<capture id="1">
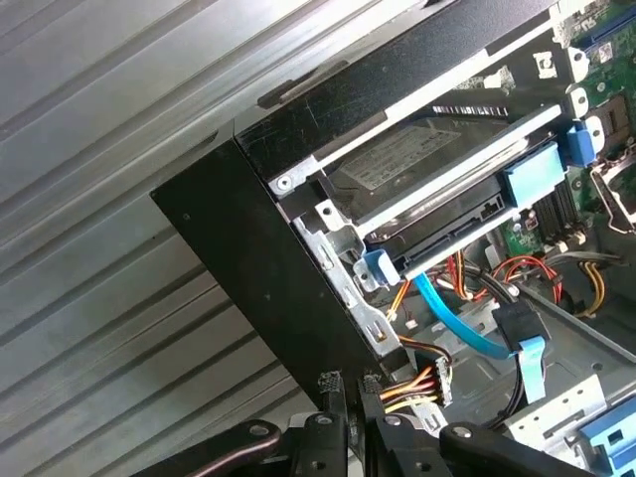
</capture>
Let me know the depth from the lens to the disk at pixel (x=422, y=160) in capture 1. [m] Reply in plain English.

Depth: 0.221 m.

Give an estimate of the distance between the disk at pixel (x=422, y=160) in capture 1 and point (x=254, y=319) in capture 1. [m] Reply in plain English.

About 0.131 m apart.

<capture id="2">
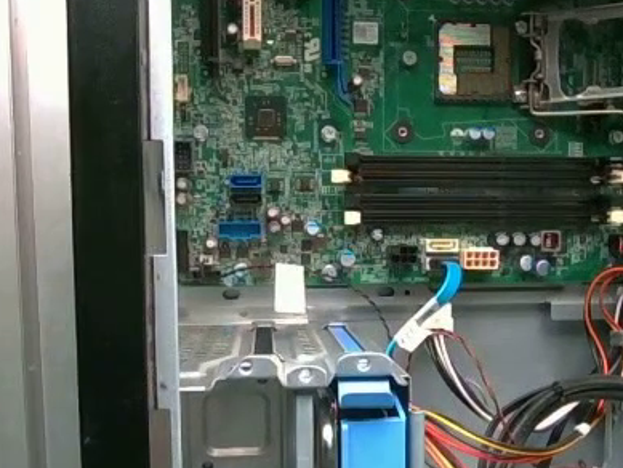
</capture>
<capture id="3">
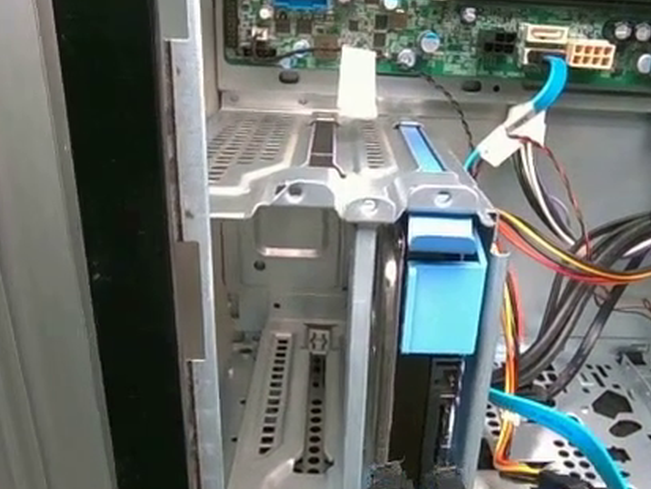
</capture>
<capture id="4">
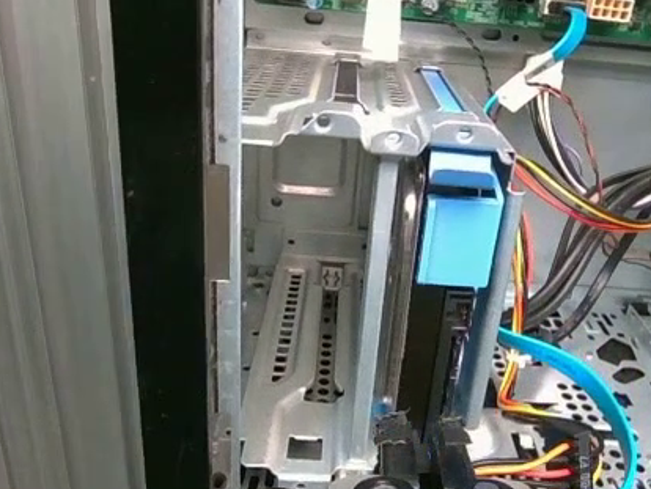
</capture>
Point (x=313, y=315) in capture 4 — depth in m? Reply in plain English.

Approximately 0.296 m.

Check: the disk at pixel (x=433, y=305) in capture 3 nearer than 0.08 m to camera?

No.

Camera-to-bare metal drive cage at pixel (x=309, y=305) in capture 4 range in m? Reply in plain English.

The camera is 0.305 m from the bare metal drive cage at pixel (x=309, y=305) in capture 4.

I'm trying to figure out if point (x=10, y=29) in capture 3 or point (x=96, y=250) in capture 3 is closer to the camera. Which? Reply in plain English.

Point (x=96, y=250) in capture 3 is closest.

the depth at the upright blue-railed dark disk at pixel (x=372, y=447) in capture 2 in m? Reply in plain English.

0.194 m, roughly.

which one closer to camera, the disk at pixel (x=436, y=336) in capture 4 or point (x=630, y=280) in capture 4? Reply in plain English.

The disk at pixel (x=436, y=336) in capture 4, by the look of it.

